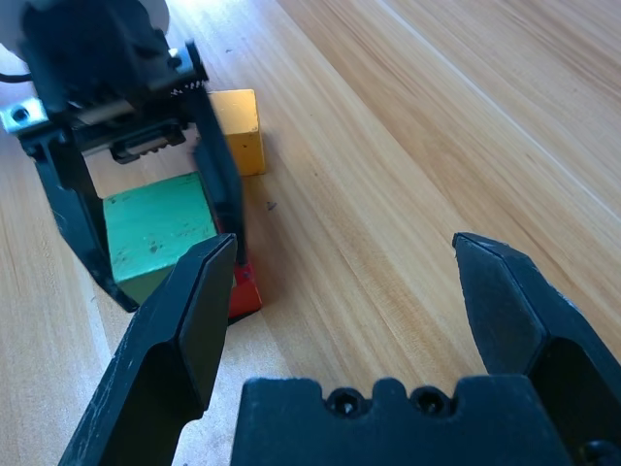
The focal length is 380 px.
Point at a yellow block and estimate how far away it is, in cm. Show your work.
Pixel: (239, 129)
Endpoints: (231, 90), (247, 176)
Span in pixels = √((247 − 231)² + (176 − 90)²) = 87 px
Physical span ≈ 5.6 cm
Depth = focal length × physical span / span in pixels = 380 × 5.6 / 87 = 24.5 cm
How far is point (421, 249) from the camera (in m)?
0.23
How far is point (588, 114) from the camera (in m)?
0.29
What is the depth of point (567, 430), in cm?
7.5
